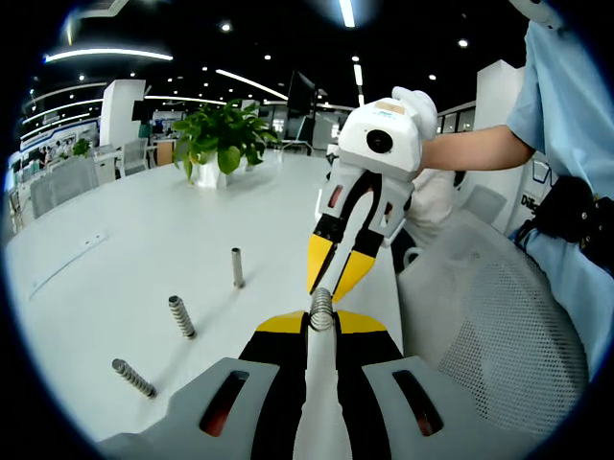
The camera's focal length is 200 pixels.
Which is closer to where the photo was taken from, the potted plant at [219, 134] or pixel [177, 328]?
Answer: pixel [177, 328]
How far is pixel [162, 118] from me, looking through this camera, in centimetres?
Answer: 408.7 cm
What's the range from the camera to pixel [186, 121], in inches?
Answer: 21.6 in
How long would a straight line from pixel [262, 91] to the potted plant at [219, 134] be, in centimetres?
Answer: 619.8 cm
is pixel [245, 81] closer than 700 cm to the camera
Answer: yes
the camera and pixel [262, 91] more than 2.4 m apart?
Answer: yes
